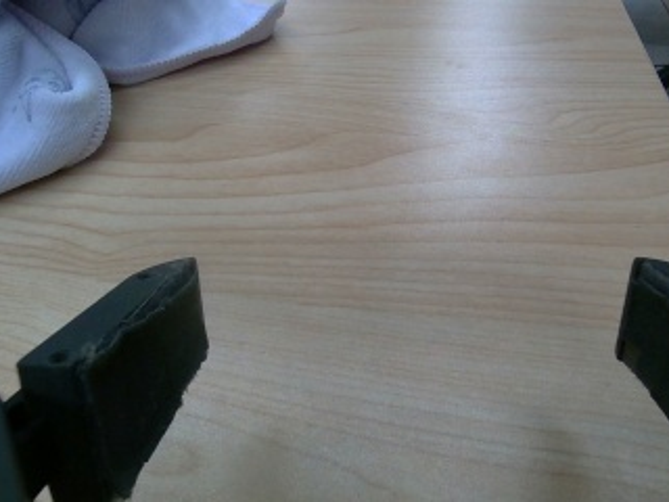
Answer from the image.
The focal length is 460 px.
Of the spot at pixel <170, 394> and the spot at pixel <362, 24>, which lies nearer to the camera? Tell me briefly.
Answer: The spot at pixel <170, 394>, I think.
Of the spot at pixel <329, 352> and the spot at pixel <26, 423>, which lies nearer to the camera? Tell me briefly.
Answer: The spot at pixel <26, 423>, I think.
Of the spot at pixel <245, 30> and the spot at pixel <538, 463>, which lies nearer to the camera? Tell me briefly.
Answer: The spot at pixel <538, 463>, I think.
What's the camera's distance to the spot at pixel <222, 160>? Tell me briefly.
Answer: 7.2 in or so.
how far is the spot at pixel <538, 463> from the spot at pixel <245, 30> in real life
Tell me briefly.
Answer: My estimate is 9.0 in.
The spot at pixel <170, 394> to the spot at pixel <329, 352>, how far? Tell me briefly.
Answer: approx 2.1 in
